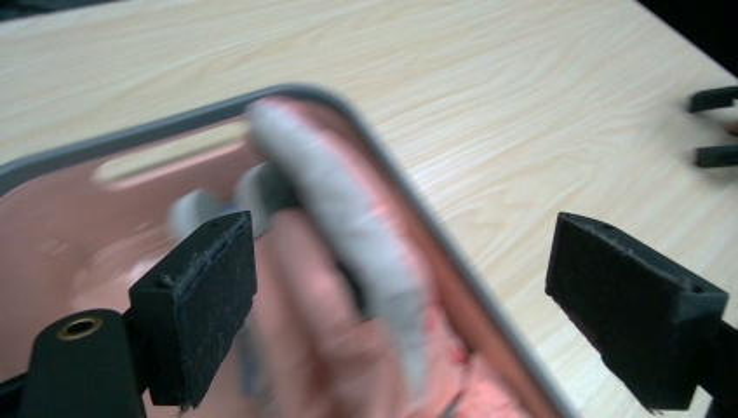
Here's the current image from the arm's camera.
Point (x=700, y=204) appears at a camera distance of 37 cm.
Between point (x=465, y=357) and point (x=183, y=147), the nearer to the camera turns out to be point (x=465, y=357).
Looking through the camera, point (x=476, y=131) is about 36 cm away.
Of point (x=235, y=89) and point (x=611, y=18), the camera is closer to point (x=235, y=89).
Point (x=484, y=225) and point (x=476, y=131) sit about 10 cm from each other.
In camera coordinates, point (x=484, y=225) has a depth of 31 cm.
Between point (x=183, y=147) and point (x=700, y=204), the distance is 48 cm.
